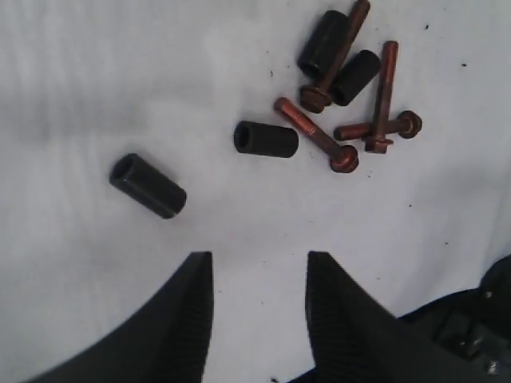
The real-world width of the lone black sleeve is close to 0.7 inches.
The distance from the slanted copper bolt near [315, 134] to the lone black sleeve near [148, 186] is 4.2 inches.
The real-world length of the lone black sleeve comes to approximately 1.4 inches.
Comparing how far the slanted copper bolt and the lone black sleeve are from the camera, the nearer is the lone black sleeve.
